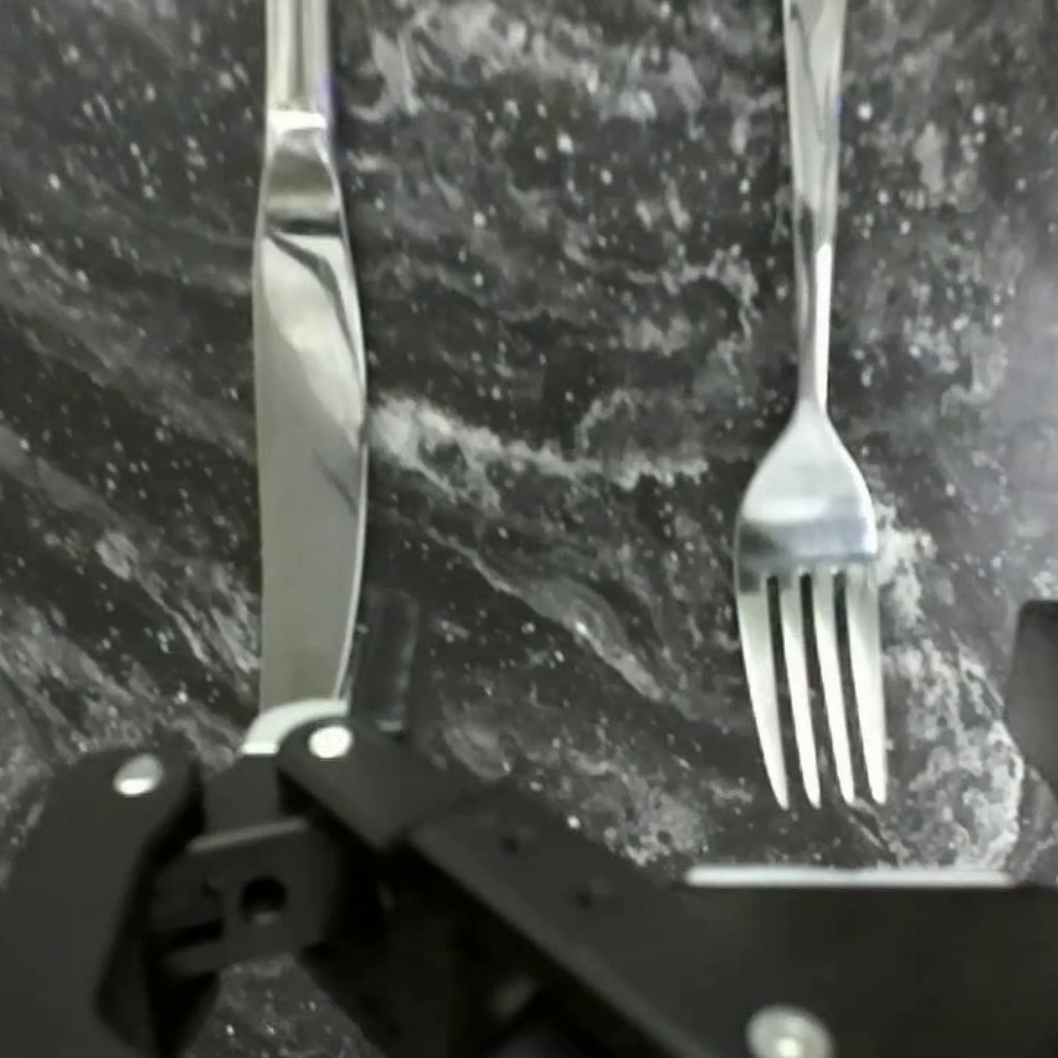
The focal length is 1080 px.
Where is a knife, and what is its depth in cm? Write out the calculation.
Pixel: (312, 357)
Edges: (255, 355), (363, 353)
Size in pixels = sqrt((363 - 255)^2 + (355 - 353)^2) = 108 px
Actual size ≈ 2.0 cm
Distance from the camera = focal length * actual size / size in pixels = 1080 * 2.0 / 108 = 20.0 cm
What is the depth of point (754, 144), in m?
0.191
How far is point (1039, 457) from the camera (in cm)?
20.3
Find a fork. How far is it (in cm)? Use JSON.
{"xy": [807, 512], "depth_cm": 20.3}
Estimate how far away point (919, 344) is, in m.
0.199
